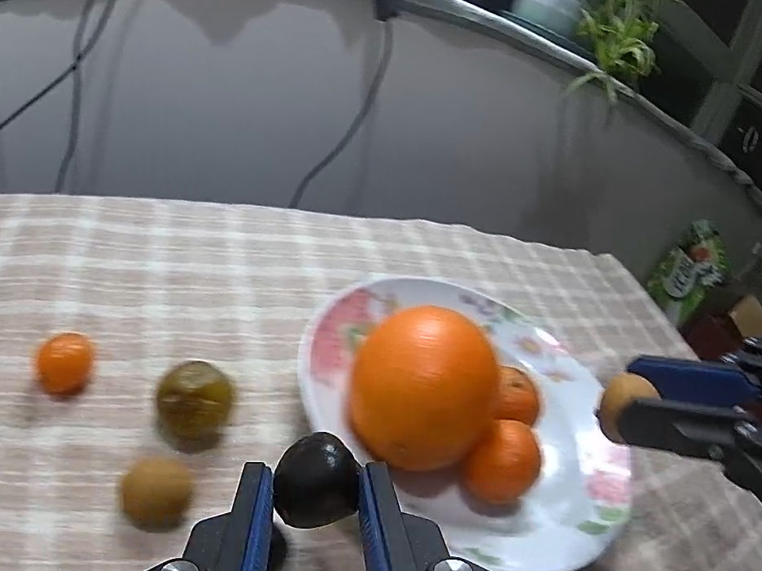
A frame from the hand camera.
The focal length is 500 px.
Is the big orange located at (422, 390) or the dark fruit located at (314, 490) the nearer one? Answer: the dark fruit
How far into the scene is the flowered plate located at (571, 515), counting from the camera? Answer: about 20 centimeters
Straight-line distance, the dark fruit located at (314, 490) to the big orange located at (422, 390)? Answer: about 8 centimeters
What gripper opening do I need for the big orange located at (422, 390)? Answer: about 6 centimeters
